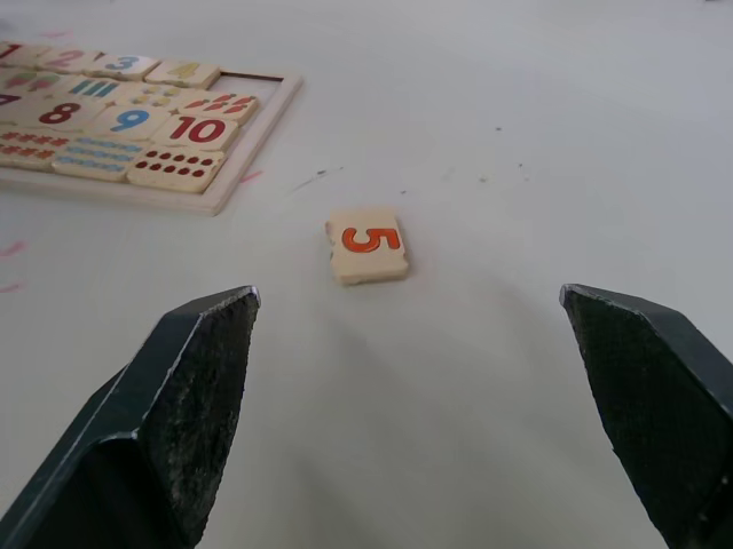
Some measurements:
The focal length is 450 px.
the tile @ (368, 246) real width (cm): 2.6
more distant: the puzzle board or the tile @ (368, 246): puzzle board
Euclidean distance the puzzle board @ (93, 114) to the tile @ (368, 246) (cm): 16.5
